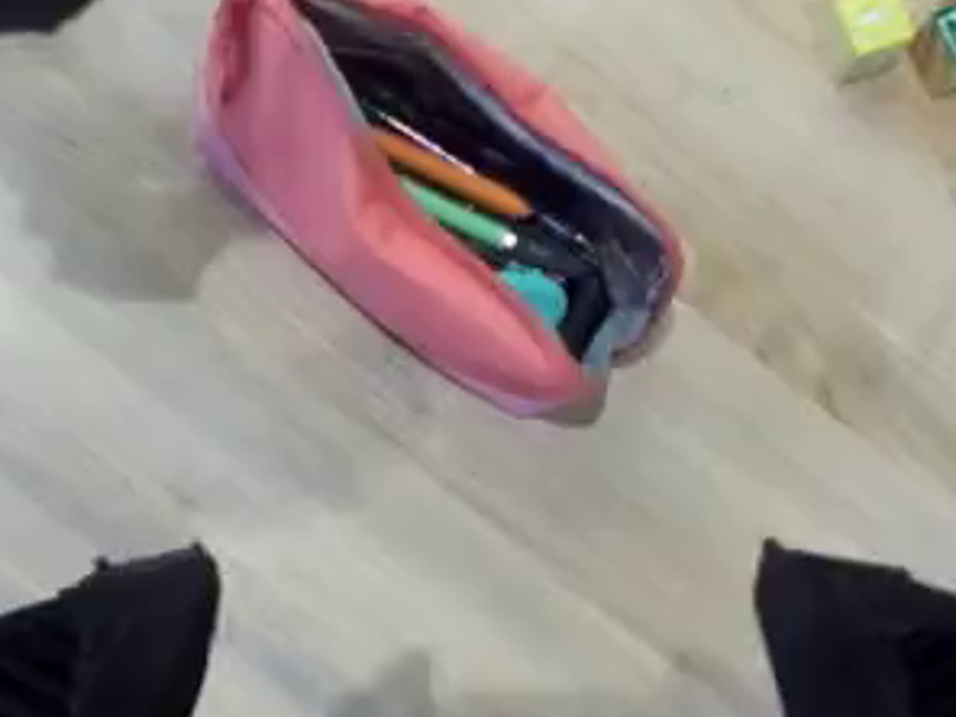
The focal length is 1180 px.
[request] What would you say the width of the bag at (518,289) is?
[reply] Close to 4.5 inches.
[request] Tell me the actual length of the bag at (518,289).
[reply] It comes to about 8.8 inches.
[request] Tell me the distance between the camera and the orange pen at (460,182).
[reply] I'd say 19.7 inches.
